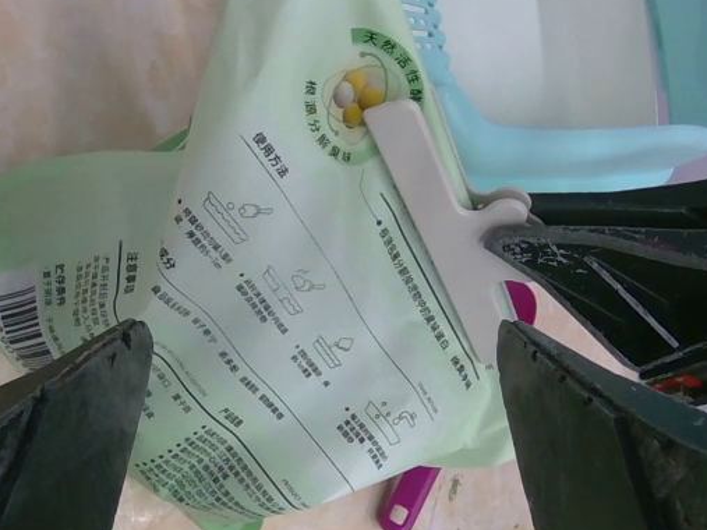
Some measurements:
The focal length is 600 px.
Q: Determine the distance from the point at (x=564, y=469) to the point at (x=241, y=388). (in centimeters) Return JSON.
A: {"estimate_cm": 16.1}
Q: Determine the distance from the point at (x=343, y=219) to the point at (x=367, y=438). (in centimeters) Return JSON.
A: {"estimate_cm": 10.3}
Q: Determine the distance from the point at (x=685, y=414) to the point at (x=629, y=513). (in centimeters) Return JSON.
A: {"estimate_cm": 1.7}
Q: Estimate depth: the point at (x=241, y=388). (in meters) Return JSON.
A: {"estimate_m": 0.247}
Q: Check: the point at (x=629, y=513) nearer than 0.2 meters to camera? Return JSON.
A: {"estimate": true}
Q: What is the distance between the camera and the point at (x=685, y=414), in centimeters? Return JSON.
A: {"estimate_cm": 9.2}
